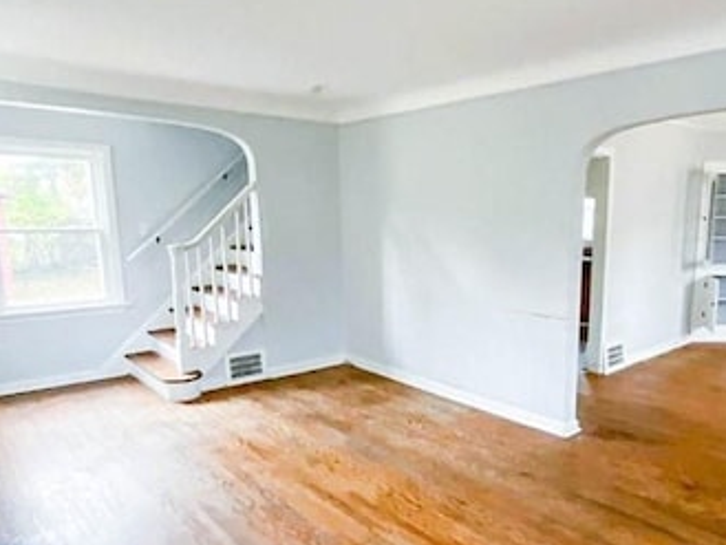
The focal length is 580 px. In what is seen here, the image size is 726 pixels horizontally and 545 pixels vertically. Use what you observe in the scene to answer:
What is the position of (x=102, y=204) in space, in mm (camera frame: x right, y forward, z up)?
(-2184, 5550, 552)

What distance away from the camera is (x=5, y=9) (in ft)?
10.4

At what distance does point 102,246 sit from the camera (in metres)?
5.57

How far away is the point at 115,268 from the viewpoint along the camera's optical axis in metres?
5.62

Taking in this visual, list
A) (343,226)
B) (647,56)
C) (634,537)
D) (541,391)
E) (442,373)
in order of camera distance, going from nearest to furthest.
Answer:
(634,537)
(647,56)
(541,391)
(442,373)
(343,226)

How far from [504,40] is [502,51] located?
21 cm

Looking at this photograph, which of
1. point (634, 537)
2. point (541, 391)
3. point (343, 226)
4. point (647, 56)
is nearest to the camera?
point (634, 537)

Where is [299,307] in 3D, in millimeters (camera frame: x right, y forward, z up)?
(-532, 5480, -355)

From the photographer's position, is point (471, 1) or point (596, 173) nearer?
point (471, 1)

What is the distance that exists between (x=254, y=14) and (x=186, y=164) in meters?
3.17

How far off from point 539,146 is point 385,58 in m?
1.11

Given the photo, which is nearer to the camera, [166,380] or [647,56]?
[647,56]

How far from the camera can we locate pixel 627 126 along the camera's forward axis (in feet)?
10.8

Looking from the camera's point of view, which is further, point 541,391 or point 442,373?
point 442,373

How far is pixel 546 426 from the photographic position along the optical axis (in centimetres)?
378

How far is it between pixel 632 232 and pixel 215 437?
161 inches

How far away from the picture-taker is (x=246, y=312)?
206 inches

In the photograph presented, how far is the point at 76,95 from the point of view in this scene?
4.36 metres

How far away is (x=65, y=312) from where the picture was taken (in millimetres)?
5410

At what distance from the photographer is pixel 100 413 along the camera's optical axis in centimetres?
464

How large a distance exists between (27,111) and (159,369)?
228cm

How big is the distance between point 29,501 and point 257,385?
6.82ft

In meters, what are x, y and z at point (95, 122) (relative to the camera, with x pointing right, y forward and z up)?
(-2.17, 5.45, 1.22)
